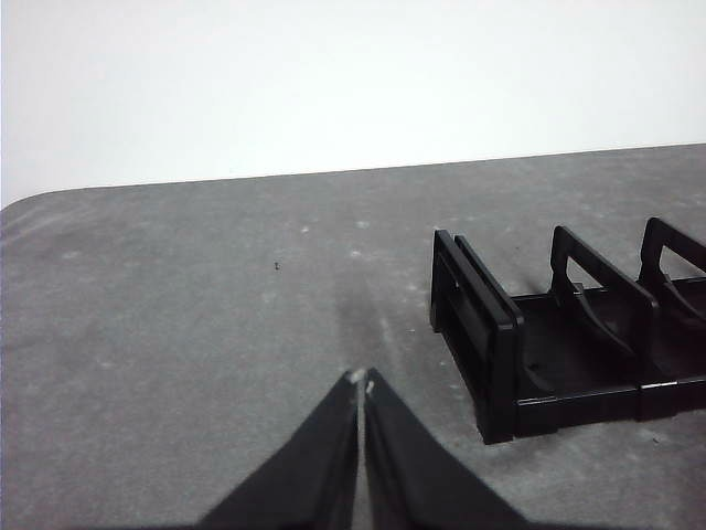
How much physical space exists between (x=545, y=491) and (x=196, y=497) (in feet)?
0.572

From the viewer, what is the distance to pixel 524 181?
0.656 meters

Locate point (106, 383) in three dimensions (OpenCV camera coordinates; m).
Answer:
(-0.169, 0.078, 0.334)

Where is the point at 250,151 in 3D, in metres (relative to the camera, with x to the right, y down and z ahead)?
(-0.156, -0.161, 0.710)

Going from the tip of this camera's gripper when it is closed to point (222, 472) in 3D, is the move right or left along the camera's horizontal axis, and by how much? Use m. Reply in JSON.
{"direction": "left", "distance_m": 0.075}

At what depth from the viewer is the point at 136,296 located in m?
0.434

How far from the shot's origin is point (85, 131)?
67.5 centimetres

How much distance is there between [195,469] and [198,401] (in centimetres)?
5.4

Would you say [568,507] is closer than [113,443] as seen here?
Yes

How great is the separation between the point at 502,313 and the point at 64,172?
0.671 metres

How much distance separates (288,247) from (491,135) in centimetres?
39.3

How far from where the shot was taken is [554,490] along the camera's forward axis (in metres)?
0.250

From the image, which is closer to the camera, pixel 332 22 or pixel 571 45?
pixel 332 22

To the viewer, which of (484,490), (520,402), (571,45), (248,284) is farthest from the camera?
(571,45)

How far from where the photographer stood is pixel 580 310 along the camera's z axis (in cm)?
34.9

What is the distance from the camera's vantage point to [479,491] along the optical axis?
7.3 cm

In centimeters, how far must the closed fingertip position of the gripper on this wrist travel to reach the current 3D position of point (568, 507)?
17.7

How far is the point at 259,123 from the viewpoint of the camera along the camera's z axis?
695 millimetres

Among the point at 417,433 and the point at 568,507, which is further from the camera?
the point at 568,507

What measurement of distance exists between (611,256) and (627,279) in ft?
0.686

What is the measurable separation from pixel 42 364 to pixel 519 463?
321 mm

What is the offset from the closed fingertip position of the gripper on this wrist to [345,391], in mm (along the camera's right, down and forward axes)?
(-4, -3, -15)

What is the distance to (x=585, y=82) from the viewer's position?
719mm

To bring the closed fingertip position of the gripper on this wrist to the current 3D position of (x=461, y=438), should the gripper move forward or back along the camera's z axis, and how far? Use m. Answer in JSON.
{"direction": "forward", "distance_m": 0.158}

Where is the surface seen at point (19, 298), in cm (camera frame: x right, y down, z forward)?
(-29.8, 2.9, 43.8)

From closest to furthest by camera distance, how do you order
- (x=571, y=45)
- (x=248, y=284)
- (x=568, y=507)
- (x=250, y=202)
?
(x=568, y=507)
(x=248, y=284)
(x=250, y=202)
(x=571, y=45)

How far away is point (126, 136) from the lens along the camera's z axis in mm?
683
